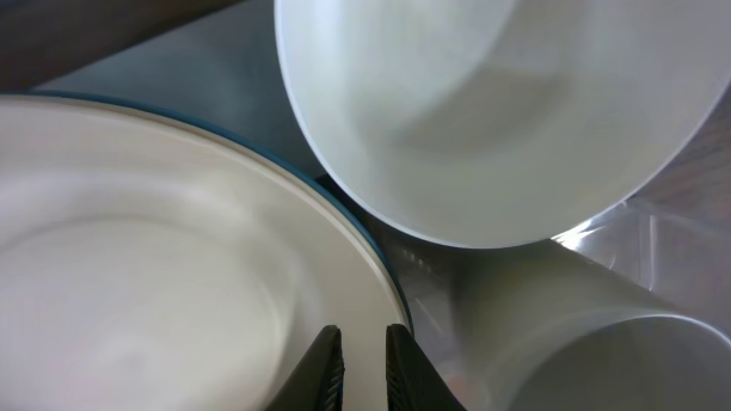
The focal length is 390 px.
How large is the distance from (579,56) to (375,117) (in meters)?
0.073

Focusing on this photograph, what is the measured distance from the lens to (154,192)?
128 millimetres

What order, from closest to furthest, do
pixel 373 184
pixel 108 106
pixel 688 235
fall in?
pixel 108 106 → pixel 373 184 → pixel 688 235

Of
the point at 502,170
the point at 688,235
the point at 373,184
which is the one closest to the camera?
the point at 373,184

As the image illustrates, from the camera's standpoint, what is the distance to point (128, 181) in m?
0.122

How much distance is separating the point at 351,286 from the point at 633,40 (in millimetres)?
120

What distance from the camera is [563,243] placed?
0.651 ft

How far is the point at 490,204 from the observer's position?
125mm

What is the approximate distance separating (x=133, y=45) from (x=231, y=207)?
6.7cm

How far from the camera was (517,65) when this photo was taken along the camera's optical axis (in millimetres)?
137

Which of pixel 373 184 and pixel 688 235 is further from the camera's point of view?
pixel 688 235

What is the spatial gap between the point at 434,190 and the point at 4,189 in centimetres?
12.9

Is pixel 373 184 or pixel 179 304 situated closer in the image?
pixel 373 184

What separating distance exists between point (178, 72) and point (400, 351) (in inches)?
4.97

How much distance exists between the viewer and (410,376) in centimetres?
6.6

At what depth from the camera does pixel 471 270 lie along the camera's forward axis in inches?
7.55

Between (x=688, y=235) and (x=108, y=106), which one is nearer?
(x=108, y=106)

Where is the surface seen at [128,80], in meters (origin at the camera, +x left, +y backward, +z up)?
(0.086, -0.140, 0.045)

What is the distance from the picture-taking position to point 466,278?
19.2 cm

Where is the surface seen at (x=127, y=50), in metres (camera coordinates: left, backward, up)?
(0.084, -0.137, 0.055)

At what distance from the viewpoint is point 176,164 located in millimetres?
115

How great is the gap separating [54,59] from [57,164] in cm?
5.1

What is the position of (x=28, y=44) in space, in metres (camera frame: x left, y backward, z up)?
(0.115, -0.132, 0.055)
